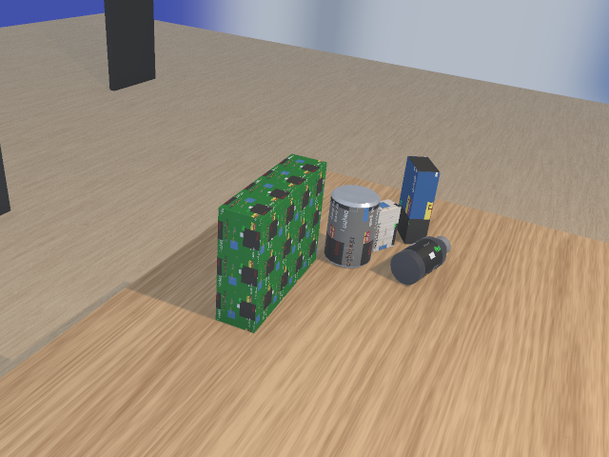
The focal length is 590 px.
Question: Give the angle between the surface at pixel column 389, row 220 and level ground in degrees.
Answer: 90°

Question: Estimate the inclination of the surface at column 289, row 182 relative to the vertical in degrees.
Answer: 90°

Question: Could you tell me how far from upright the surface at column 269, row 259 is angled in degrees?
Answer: 0°

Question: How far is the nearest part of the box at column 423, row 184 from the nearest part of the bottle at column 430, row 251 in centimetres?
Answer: 3.3cm

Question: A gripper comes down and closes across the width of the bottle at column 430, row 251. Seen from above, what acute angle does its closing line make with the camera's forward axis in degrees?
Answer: 49°

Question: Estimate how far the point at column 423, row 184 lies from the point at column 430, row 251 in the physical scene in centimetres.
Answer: 12.1cm

